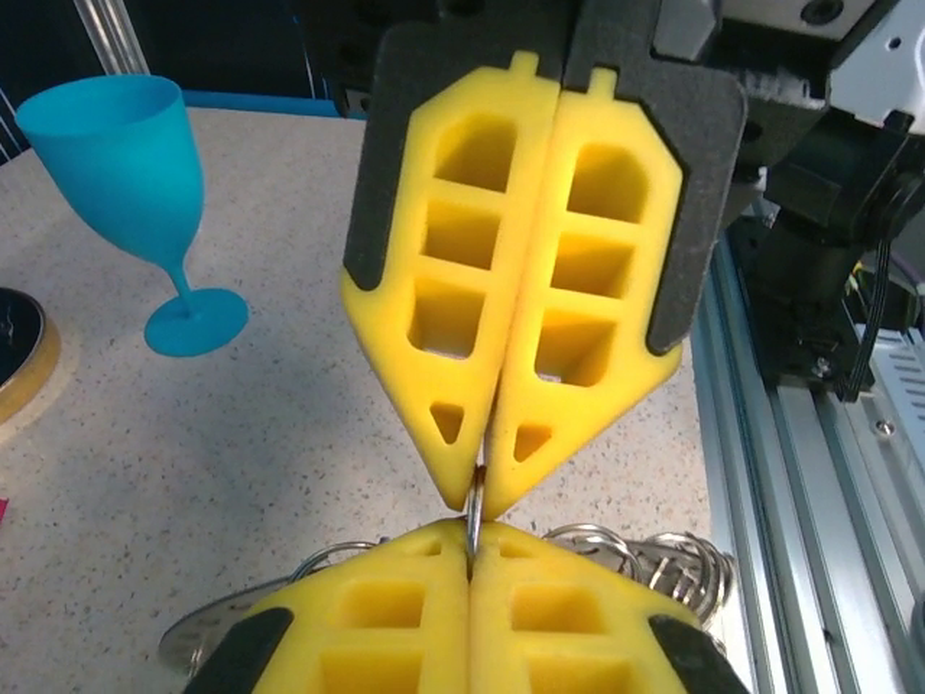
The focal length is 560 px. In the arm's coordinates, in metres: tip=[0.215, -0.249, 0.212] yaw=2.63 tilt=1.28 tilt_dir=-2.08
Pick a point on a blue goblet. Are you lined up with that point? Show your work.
Blue goblet: pixel (110, 136)
Where the gripper would land if lowered vertically: (470, 552)
Offset right in the picture ≈ -0.184 m
Offset up in the picture ≈ 0.232 m
Picture right, in the arm's axes = (cos(yaw), sin(yaw)) = (cos(2.63), sin(2.63)) = (-0.872, 0.490)
Picture up, in the arm's axes = (-sin(yaw), cos(yaw)) = (-0.490, -0.872)
Move = offset right × picture right + offset up × picture up = -0.184 × (-0.872, 0.490) + 0.232 × (-0.490, -0.872) = (0.047, -0.292) m
Target = tip + move = (0.215, -0.249) + (0.047, -0.292) = (0.262, -0.541) m
Length of the move = √(0.047² + (-0.292)²) = 0.296 m
Lined up (within 0.02 m)? 0.296 ≥ 0.02, so no
